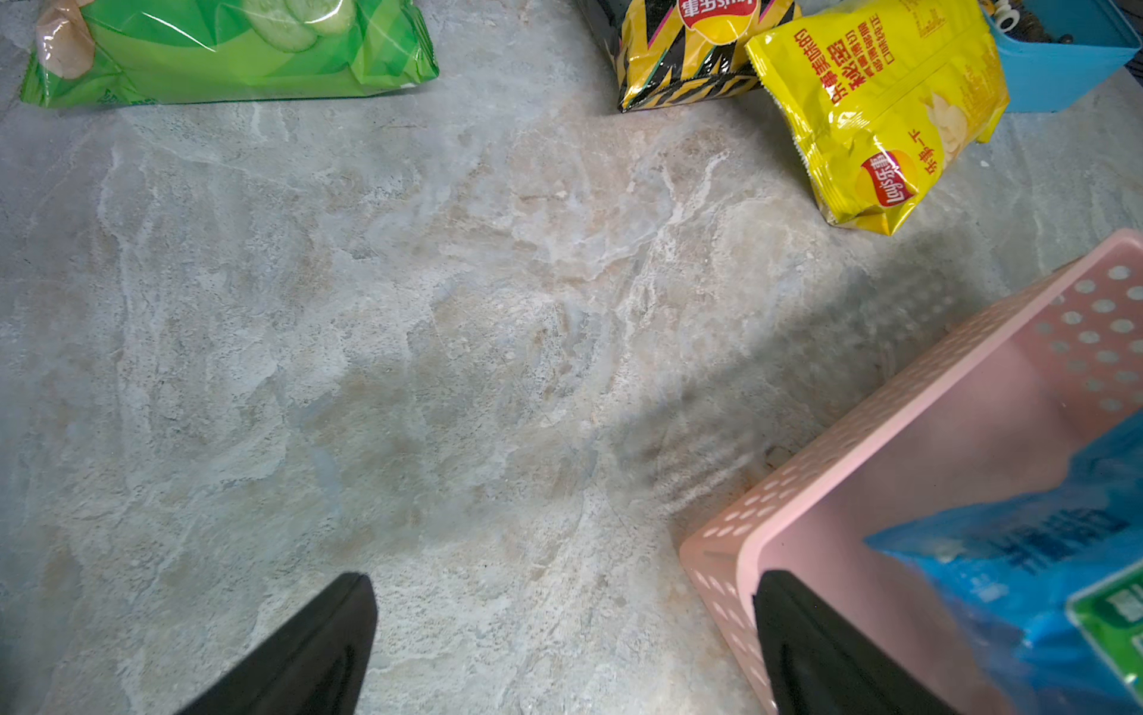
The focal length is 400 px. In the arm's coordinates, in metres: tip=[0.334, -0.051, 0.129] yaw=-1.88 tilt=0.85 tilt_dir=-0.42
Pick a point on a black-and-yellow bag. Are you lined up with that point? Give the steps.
Black-and-yellow bag: at (673, 43)
Spot straight below the gripper: (535, 560)
Error right in the image ~ 0.086 m
Error up in the image ~ 0.314 m
Image right, in the arm's axes = (cos(yaw), sin(yaw)) = (cos(-1.88), sin(-1.88)) = (-0.304, -0.953)
Image up, in the arm's axes = (-sin(yaw), cos(yaw)) = (0.953, -0.304)
Move = error right * image right + error up * image up = 0.086 * (-0.304, -0.953) + 0.314 * (0.953, -0.304) = (0.273, -0.177) m
Goal = tip + move = (0.334, -0.051) + (0.273, -0.177) = (0.607, -0.228) m
Distance to move = sqrt(0.273**2 + (-0.177)**2) = 0.325 m
Lined up (within 0.02 m)? 0.325 >= 0.02, so no
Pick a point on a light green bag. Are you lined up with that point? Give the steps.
Light green bag: at (176, 50)
Spot straight below the gripper: (535, 560)
Error right in the image ~ -0.205 m
Error up in the image ~ 0.242 m
Image right, in the arm's axes = (cos(yaw), sin(yaw)) = (cos(-1.88), sin(-1.88)) = (-0.304, -0.953)
Image up, in the arm's axes = (-sin(yaw), cos(yaw)) = (0.953, -0.304)
Move = error right * image right + error up * image up = -0.205 * (-0.304, -0.953) + 0.242 * (0.953, -0.304) = (0.293, 0.122) m
Goal = tip + move = (0.334, -0.051) + (0.293, 0.122) = (0.627, 0.071) m
Distance to move = sqrt(0.293**2 + 0.122**2) = 0.317 m
Lined up (within 0.02 m)? 0.317 >= 0.02, so no
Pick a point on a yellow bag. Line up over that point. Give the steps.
Yellow bag: at (883, 75)
Spot straight below the gripper: (535, 560)
Error right in the image ~ 0.233 m
Error up in the image ~ 0.291 m
Image right, in the arm's axes = (cos(yaw), sin(yaw)) = (cos(-1.88), sin(-1.88)) = (-0.304, -0.953)
Image up, in the arm's axes = (-sin(yaw), cos(yaw)) = (0.953, -0.304)
Move = error right * image right + error up * image up = 0.233 * (-0.304, -0.953) + 0.291 * (0.953, -0.304) = (0.206, -0.311) m
Goal = tip + move = (0.334, -0.051) + (0.206, -0.311) = (0.540, -0.362) m
Distance to move = sqrt(0.206**2 + (-0.311)**2) = 0.373 m
Lined up before the move (within 0.02 m)? 0.373 >= 0.02, so no
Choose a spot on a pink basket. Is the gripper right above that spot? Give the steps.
Pink basket: at (970, 430)
Spot straight below the gripper: (535, 560)
Error right in the image ~ 0.291 m
Error up in the image ~ 0.072 m
Image right, in the arm's axes = (cos(yaw), sin(yaw)) = (cos(-1.88), sin(-1.88)) = (-0.304, -0.953)
Image up, in the arm's axes = (-sin(yaw), cos(yaw)) = (0.953, -0.304)
Move = error right * image right + error up * image up = 0.291 * (-0.304, -0.953) + 0.072 * (0.953, -0.304) = (-0.020, -0.299) m
Goal = tip + move = (0.334, -0.051) + (-0.020, -0.299) = (0.314, -0.350) m
Distance to move = sqrt((-0.020)**2 + (-0.299)**2) = 0.300 m
Lined up (within 0.02 m)? 0.300 >= 0.02, so no
